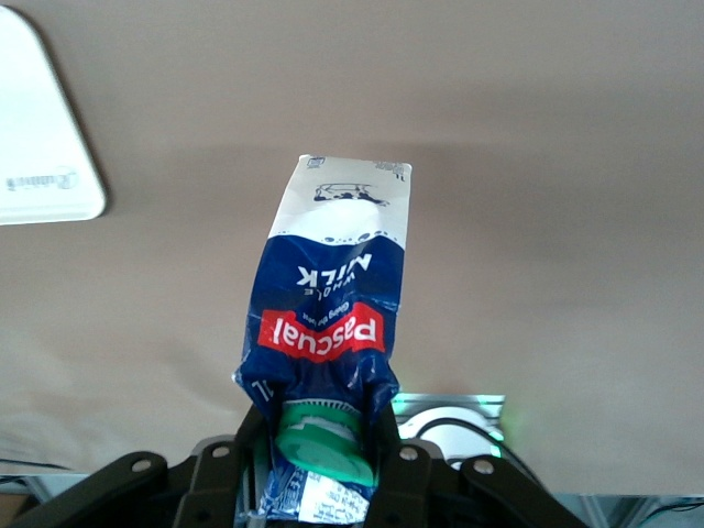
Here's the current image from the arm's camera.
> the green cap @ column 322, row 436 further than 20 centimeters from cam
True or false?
False.
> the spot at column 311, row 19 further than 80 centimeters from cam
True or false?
False.
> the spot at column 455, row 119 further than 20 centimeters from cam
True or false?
True.
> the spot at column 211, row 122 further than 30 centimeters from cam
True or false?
True.
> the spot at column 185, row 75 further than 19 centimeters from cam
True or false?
True.
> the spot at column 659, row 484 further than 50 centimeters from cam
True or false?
True.
